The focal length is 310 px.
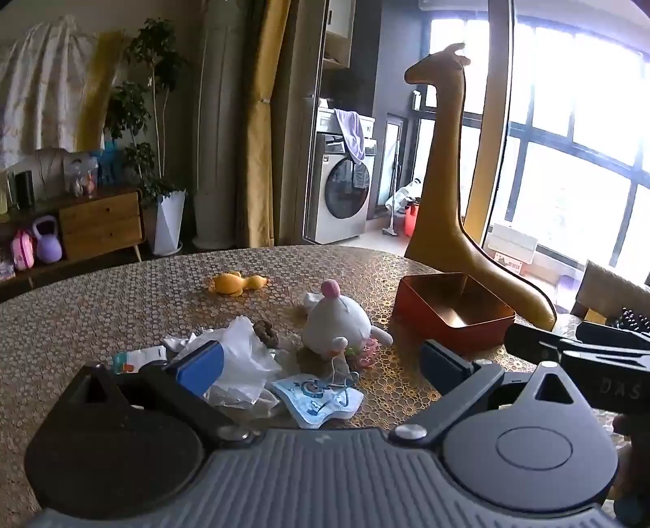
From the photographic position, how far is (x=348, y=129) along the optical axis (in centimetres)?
194.5

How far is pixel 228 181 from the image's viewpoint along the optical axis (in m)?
1.75

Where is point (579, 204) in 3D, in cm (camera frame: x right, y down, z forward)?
(211.1, -53.7, 177.6)

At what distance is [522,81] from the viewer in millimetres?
1770

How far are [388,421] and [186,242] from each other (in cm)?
193.6

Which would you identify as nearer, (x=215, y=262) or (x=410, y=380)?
(x=410, y=380)

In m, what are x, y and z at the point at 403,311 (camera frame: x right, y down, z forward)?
(0.153, 0.079, 0.556)

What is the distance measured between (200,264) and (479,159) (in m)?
1.07

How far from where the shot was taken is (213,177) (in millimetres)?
1705

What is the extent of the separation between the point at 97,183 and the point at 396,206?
244.0 centimetres

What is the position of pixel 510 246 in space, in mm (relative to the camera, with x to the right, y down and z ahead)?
(1490, -183, 2063)

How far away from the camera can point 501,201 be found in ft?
7.50

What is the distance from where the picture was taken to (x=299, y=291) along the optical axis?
0.61 metres

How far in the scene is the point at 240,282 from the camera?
1.893 ft

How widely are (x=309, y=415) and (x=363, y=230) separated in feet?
7.52

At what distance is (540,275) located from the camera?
2079 millimetres

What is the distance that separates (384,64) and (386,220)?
1432 millimetres

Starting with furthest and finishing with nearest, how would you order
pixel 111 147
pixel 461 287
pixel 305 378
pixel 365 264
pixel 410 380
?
pixel 111 147 → pixel 365 264 → pixel 461 287 → pixel 410 380 → pixel 305 378

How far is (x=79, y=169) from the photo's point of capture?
4.124ft

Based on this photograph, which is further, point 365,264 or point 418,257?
point 418,257

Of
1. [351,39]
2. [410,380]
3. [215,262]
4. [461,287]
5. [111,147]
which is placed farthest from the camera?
[351,39]

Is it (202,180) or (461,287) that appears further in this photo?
(202,180)

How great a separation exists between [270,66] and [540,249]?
246.4cm
